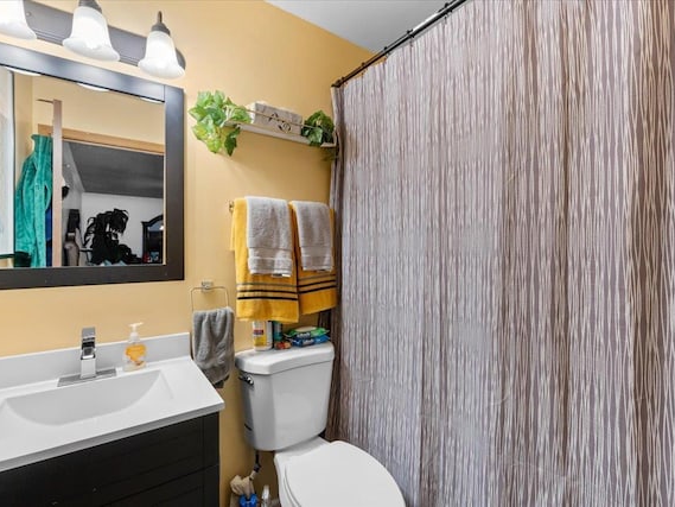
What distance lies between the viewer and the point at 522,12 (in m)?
0.96

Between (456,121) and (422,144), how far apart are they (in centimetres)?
15

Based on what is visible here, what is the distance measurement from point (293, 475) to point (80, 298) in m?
1.01

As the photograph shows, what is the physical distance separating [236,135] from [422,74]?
0.81 meters

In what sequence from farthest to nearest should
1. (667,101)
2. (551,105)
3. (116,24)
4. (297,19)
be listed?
(297,19)
(116,24)
(551,105)
(667,101)

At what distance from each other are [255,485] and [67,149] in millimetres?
1652

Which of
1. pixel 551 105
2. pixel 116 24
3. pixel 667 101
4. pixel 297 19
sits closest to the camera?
pixel 667 101

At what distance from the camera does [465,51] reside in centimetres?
111

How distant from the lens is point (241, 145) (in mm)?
1487

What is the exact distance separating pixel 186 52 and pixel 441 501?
2053mm

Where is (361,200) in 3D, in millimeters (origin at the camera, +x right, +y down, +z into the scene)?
(114, -260, 1570)

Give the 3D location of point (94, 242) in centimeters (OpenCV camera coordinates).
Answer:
(-90, -4, 117)

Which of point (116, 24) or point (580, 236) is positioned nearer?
point (580, 236)

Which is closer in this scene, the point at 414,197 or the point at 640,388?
the point at 640,388

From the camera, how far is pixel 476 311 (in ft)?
3.55

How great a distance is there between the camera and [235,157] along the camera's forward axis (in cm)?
147

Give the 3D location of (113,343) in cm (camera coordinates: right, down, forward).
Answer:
(-84, 34, 118)

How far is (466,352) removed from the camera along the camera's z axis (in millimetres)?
1115

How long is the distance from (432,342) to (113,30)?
1.67 meters

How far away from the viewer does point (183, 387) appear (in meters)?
1.05

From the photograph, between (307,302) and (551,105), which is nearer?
(551,105)

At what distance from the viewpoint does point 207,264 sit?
1.40m

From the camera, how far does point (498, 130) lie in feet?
3.33
